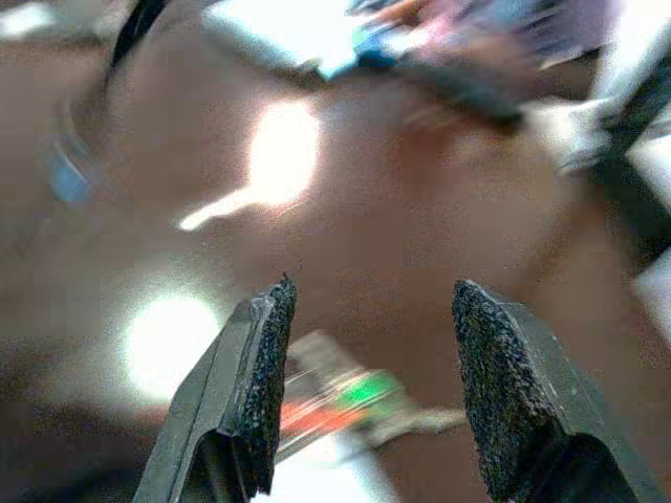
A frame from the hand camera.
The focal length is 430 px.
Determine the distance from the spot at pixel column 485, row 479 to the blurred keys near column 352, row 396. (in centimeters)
8.7 cm

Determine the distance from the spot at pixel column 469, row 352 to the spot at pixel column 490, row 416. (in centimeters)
1.7 cm

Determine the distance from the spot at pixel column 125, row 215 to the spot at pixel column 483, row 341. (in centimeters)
19.5 cm

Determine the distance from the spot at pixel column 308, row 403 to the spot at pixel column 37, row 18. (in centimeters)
43.3 cm

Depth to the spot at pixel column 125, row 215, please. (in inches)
8.7 in

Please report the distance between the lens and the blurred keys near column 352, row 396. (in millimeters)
168 mm

